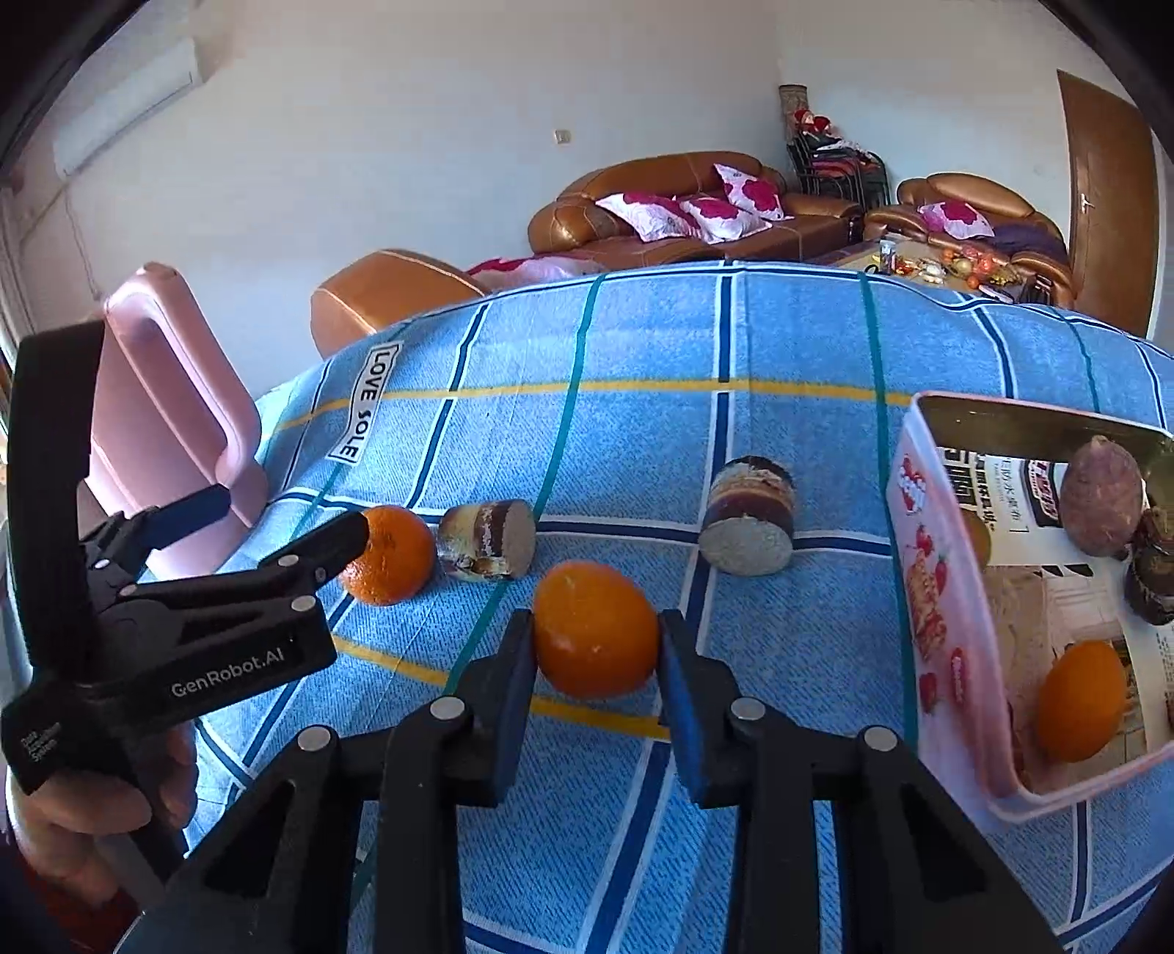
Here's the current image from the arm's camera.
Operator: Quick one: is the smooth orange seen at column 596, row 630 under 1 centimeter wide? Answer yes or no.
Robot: no
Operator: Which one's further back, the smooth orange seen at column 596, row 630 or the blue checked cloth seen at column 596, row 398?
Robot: The blue checked cloth is deeper.
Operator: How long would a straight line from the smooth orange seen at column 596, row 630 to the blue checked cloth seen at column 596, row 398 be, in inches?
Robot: About 5.9 inches.
